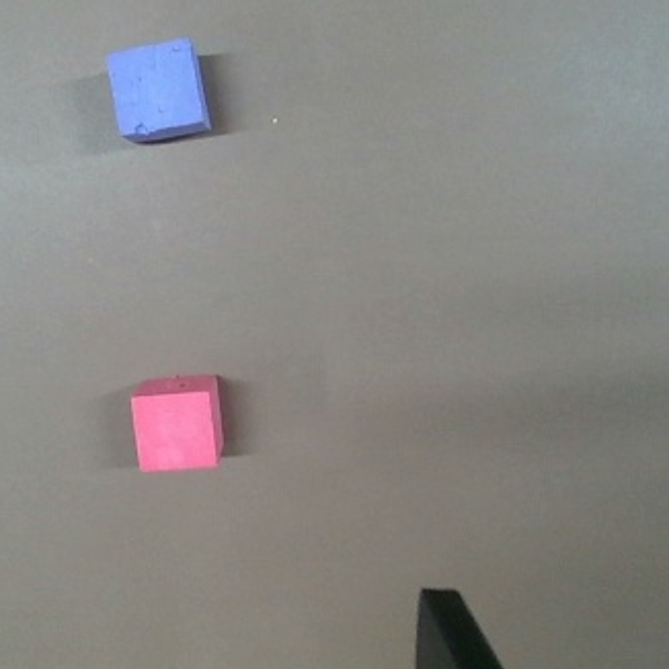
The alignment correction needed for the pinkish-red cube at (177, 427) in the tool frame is 1.3 inches to the left and 1.8 inches down.
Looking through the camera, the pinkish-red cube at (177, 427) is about 23.3 inches away.
